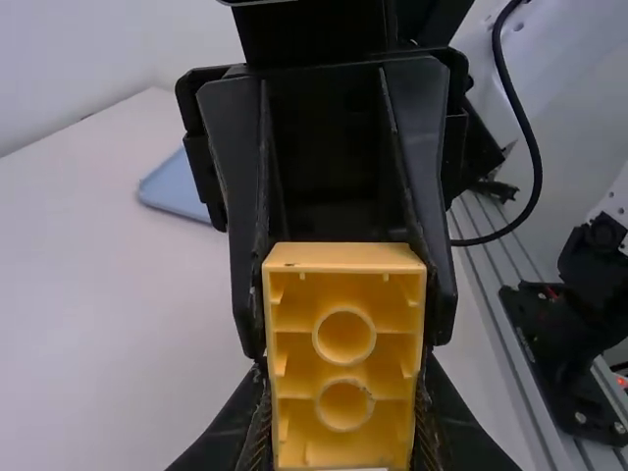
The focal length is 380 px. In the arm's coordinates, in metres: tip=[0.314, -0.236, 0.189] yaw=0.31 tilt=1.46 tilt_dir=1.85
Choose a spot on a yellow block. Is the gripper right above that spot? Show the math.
Yellow block: pixel (345, 301)
Spot straight below the gripper: (324, 378)
Offset right in the image ≈ -0.002 m
Offset up in the image ≈ -0.004 m
Image right, in the arm's axes = (cos(yaw), sin(yaw)) = (cos(0.31), sin(0.31)) = (0.952, 0.305)
Image up, in the arm's axes = (-sin(yaw), cos(yaw)) = (-0.305, 0.952)
Move = offset right × image right + offset up × image up = -0.002 × (0.952, 0.305) + (-0.004) × (-0.305, 0.952) = (-0.001, -0.004) m
Goal = tip + move = (0.314, -0.236) + (-0.001, -0.004) = (0.313, -0.240) m
Distance to move = √((-0.001)² + (-0.004)²) = 0.004 m
Lined up (within 0.02 m)? 0.004 < 0.02, so yes
